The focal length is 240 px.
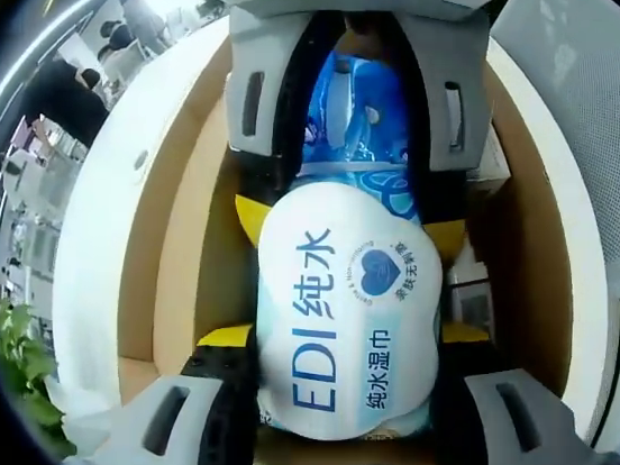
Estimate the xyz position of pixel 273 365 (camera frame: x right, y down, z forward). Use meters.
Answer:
(-0.016, 0.053, 0.084)

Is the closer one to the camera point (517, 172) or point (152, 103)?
point (517, 172)

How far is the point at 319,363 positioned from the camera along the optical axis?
3.10 inches

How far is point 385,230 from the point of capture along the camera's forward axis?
3.44 inches

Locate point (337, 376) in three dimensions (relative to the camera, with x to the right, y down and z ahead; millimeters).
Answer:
(9, 53, 75)

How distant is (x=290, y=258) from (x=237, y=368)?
48 millimetres

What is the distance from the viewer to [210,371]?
2.56 inches

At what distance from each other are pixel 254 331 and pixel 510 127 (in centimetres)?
16.6

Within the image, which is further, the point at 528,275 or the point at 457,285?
the point at 457,285

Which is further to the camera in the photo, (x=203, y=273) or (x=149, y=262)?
(x=149, y=262)

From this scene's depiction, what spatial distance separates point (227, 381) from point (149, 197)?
0.220m

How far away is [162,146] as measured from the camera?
0.220m

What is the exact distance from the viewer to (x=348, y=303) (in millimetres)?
83

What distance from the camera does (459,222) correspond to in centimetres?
8.5

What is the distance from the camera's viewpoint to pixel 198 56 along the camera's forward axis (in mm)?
424

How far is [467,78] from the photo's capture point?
5.3 centimetres

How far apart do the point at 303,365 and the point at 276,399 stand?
0.81 inches
